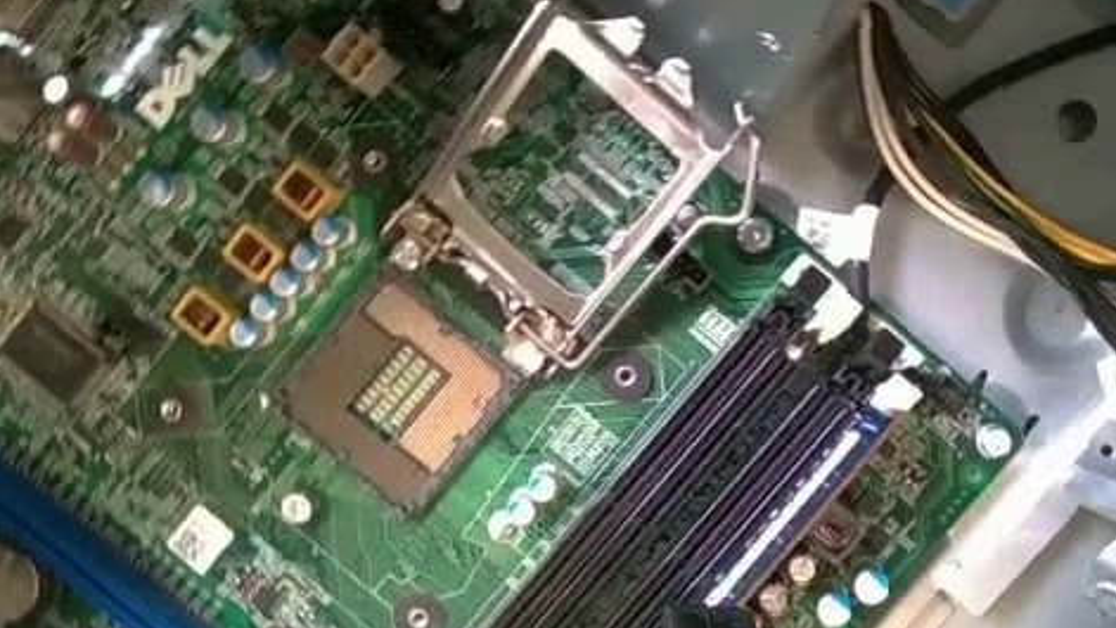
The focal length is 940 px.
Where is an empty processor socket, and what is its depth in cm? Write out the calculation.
Pixel: (418, 382)
Edge pixels: (331, 337), (467, 452)
Span in pixels = sqrt((467 - 331)**2 + (452 - 337)**2) = 178 px
Real span ~ 4.0 cm
Distance = focal length * real span / span in pixels = 940 * 4.0 / 178 = 21.1 cm
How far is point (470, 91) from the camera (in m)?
0.210
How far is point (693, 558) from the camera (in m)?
0.211
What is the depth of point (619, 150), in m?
0.211
